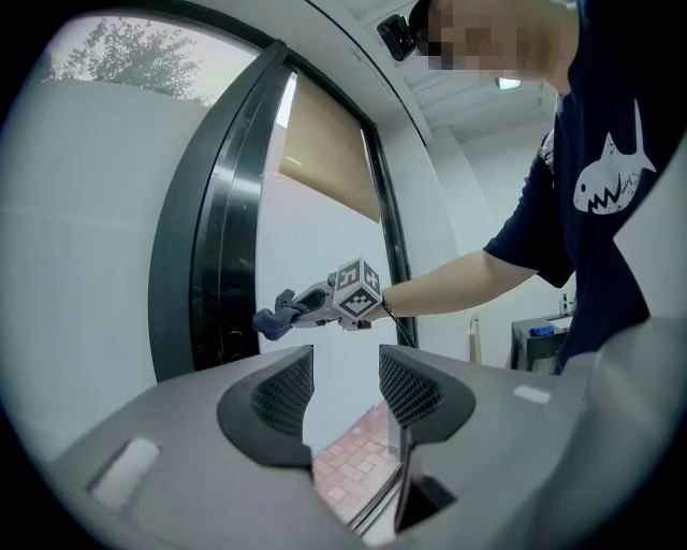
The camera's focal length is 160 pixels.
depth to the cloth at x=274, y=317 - 28.1 cm.
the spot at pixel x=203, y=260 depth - 21.5 cm.
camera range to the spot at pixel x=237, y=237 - 29.2 cm.
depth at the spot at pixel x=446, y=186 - 123.8 cm.
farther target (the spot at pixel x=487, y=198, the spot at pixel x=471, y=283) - The spot at pixel x=487, y=198.
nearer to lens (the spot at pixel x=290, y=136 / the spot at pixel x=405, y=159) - The spot at pixel x=290, y=136.
